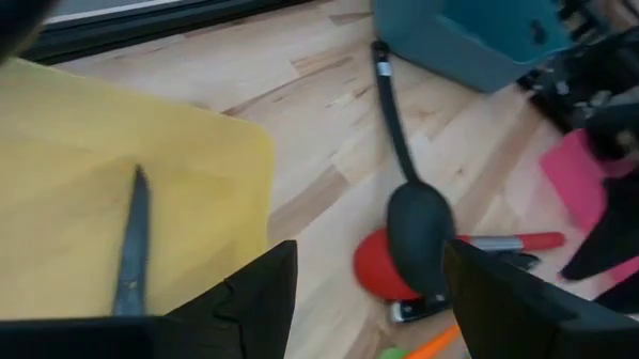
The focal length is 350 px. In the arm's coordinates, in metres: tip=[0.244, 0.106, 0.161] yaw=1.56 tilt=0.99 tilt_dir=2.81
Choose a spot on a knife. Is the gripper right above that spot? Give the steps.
Knife: pixel (133, 248)
Where the gripper would land: (252, 344)
Error right in the picture: about -0.091 m
Error up in the picture: about 0.052 m
Picture right, in the arm's axes = (cos(yaw), sin(yaw)) = (cos(1.56), sin(1.56)) = (0.011, 1.000)
Picture up, in the arm's axes = (-sin(yaw), cos(yaw)) = (-1.000, 0.011)
Move = error right * picture right + error up * picture up = -0.091 * (0.011, 1.000) + 0.052 * (-1.000, 0.011) = (-0.053, -0.090) m
New position = tip + move = (0.244, 0.106) + (-0.053, -0.090) = (0.191, 0.016) m
Length of the move = sqrt((-0.053)^2 + (-0.090)^2) = 0.104 m
Lined up (within 0.02 m)? 0.104 >= 0.02, so no
